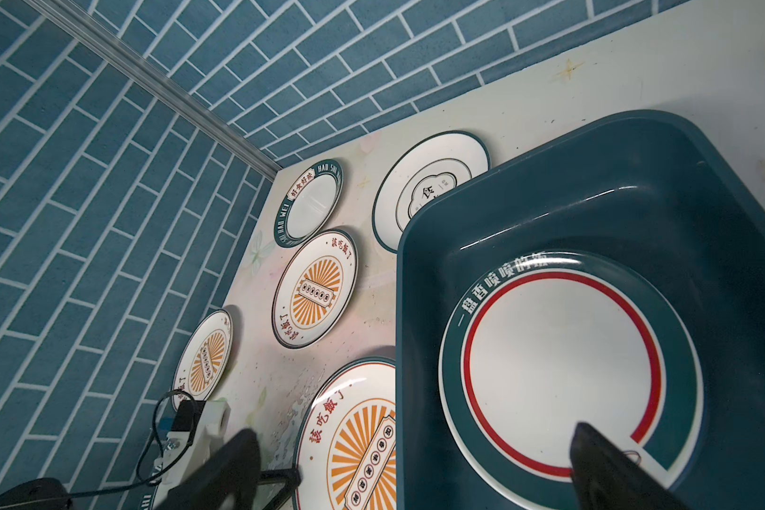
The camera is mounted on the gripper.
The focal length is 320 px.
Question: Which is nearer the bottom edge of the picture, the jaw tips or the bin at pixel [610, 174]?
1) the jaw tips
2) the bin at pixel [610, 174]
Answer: 1)

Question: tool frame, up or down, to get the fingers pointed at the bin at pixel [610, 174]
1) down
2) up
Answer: 2)

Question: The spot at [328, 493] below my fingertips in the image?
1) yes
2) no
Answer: 1)

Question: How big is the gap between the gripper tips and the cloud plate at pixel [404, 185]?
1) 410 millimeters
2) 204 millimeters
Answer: 1)

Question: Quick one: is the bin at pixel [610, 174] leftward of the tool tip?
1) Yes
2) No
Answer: 2)

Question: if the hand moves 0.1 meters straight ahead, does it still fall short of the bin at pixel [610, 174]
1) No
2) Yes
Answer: 2)

